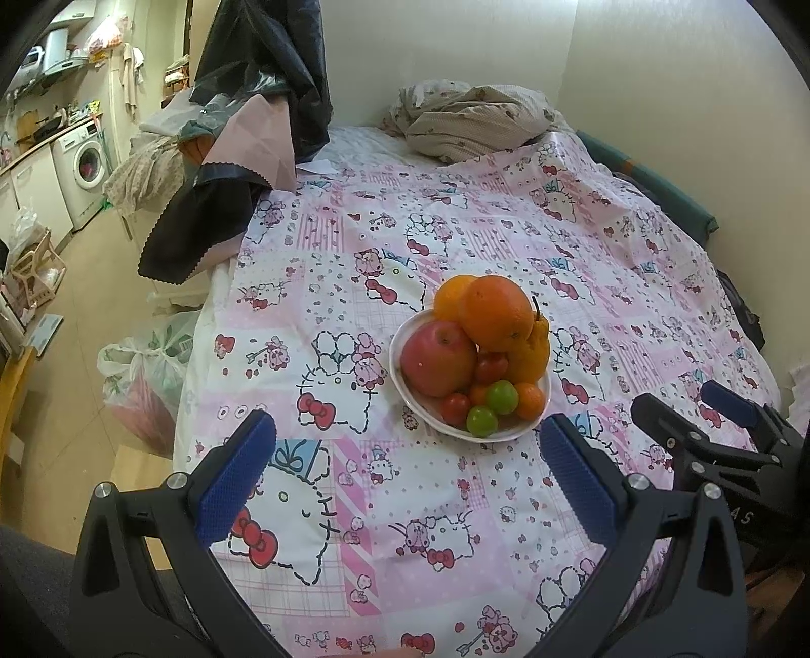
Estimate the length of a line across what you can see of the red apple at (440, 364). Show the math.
True span ≈ 7.8 cm
Edge pixels: (420, 326), (455, 392)
Apparent span = √((455 − 420)² + (392 − 326)²) = 75 px
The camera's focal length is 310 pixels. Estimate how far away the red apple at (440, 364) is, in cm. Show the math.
Depth = focal length × true span ÷ apparent span = 310 × 7.8 ÷ 75 = 32.2 cm
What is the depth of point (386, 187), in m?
0.724
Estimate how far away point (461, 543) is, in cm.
22.3
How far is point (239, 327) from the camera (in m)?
0.352
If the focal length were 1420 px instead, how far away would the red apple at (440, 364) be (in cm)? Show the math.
Depth = focal length × true span ÷ apparent span = 1420 × 7.8 ÷ 75 = 147.7 cm
